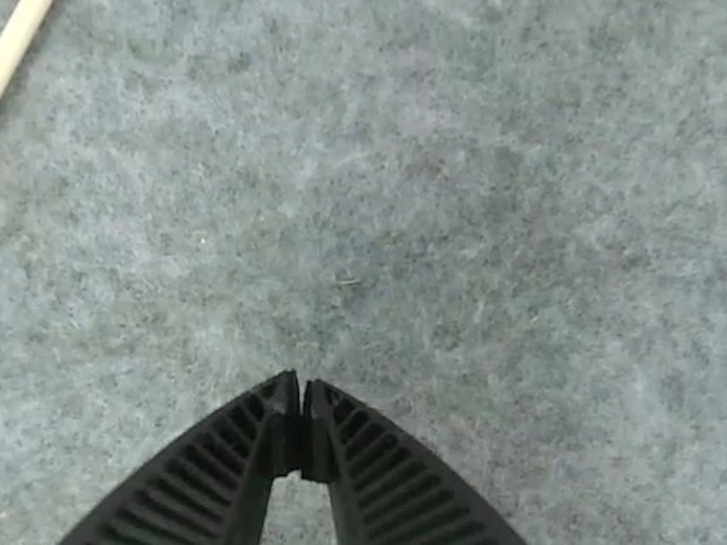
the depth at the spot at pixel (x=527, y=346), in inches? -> Roughly 6.2 inches.
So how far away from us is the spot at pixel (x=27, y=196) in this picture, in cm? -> I'd say 15.0 centimetres.
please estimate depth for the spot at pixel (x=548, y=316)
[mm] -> That's 158 millimetres.
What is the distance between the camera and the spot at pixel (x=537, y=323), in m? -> I'd estimate 0.157 metres.
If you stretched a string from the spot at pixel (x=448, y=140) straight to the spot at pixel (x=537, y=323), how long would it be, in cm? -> It comes to 4.9 centimetres.
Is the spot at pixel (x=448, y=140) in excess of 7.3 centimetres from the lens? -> Yep
